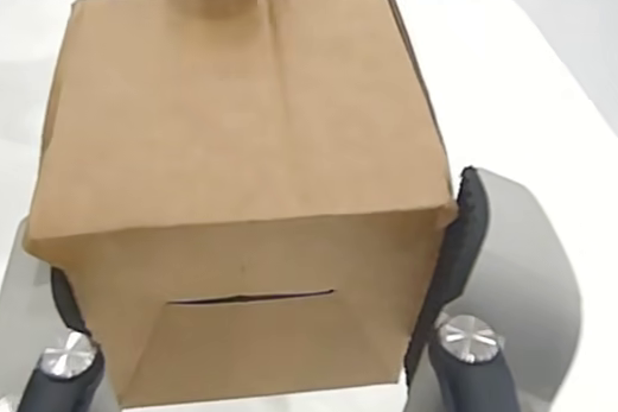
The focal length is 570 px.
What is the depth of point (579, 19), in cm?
218.2
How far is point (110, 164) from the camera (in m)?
0.108
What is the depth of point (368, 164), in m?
0.106
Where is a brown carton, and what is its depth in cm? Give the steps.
Position in the image: (244, 195)
Edge pixels: (39, 172), (437, 138)
Apparent span = √((437 - 39)² + (172 - 138)²) = 399 px
Actual span ≈ 7.5 cm
Distance = focal length × actual span / apparent span = 570 × 7.5 / 399 = 10.7 cm
